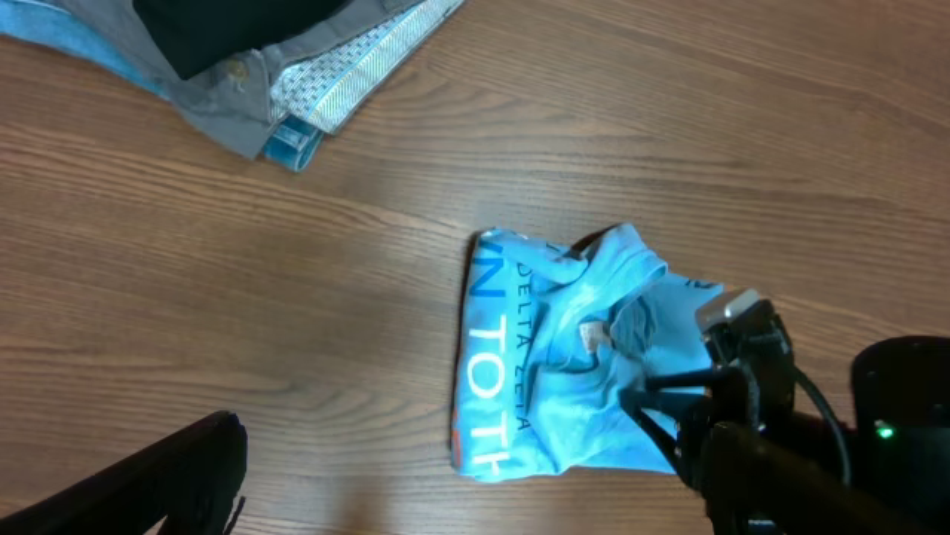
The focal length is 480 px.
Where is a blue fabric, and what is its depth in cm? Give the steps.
Location: (579, 321)
Edges: (577, 464), (598, 239)
Size in the image = √((598 - 577)² + (464 - 239)²) = 226 px
True size ≈ 19.9 cm
Distance = focal length · true size / size in the image = 480 · 19.9 / 226 = 42.3 cm
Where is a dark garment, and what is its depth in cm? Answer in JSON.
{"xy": [202, 30], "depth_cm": 27.8}
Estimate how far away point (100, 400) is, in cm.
38.8
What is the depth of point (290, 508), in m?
0.42
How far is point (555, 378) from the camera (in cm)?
41.1
